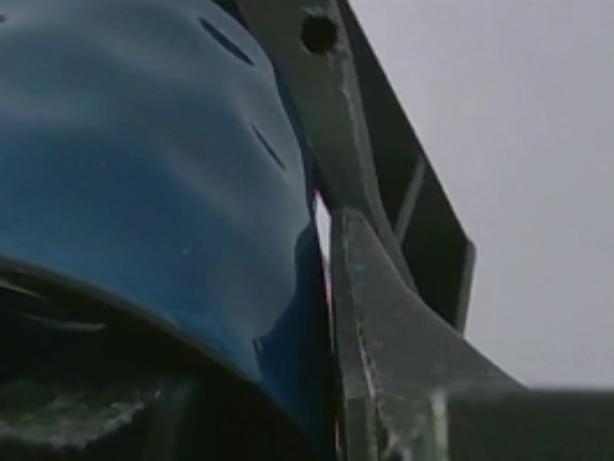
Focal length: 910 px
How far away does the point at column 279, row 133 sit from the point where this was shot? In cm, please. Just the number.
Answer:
13.8
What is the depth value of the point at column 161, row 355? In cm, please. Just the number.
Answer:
8.7
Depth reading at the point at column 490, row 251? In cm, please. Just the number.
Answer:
78.5
